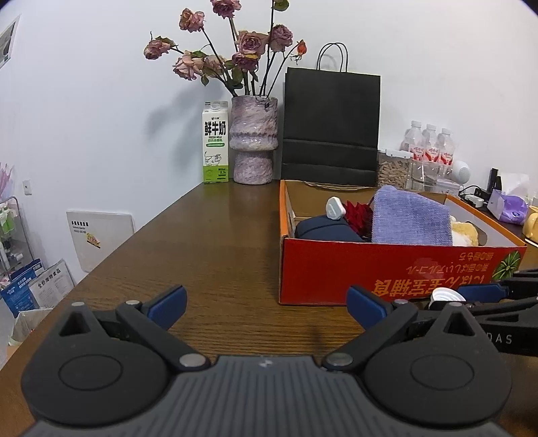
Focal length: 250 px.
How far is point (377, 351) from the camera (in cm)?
6.2
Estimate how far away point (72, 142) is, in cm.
78.0
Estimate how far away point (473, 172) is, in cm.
66.4
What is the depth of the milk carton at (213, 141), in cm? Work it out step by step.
Real span ≈ 7.0 cm
Endpoints: (202, 141), (228, 141)
Span in pixels = 228 − 202 = 26 px
Depth = focal length × real span / span in pixels = 250 × 7.0 / 26 = 67.3 cm
